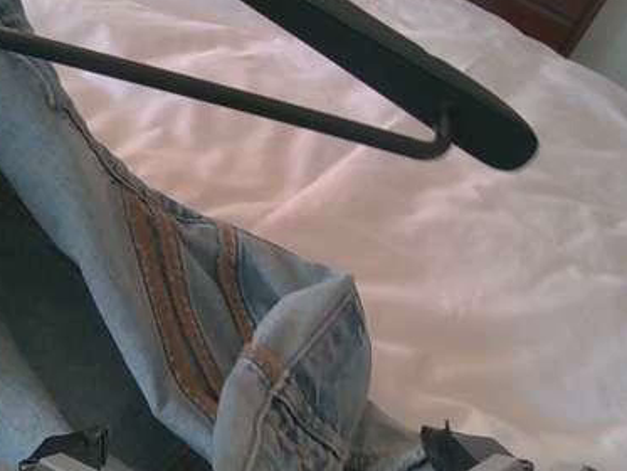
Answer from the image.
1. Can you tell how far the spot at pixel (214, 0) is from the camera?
About 35.5 in from the camera.
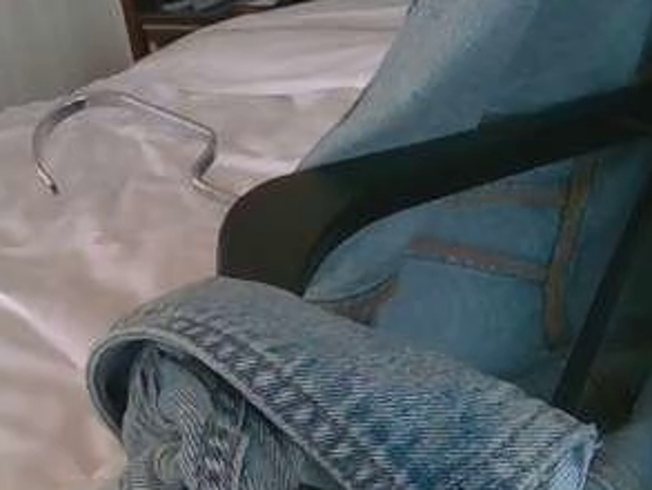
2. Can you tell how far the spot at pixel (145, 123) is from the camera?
About 52.3 in from the camera.
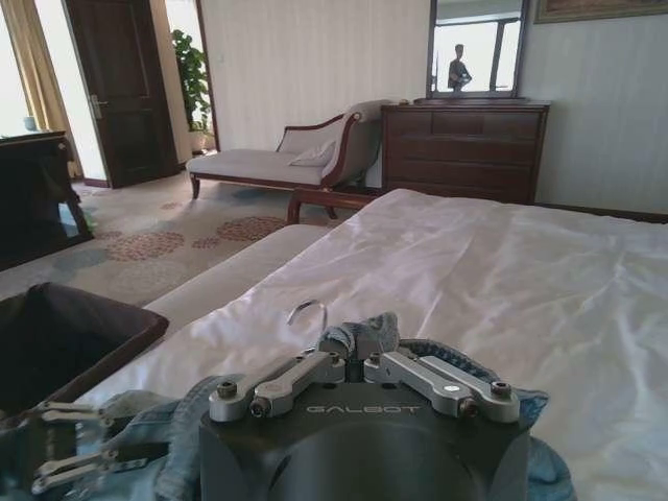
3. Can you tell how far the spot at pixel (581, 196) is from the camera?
About 121.3 in from the camera.
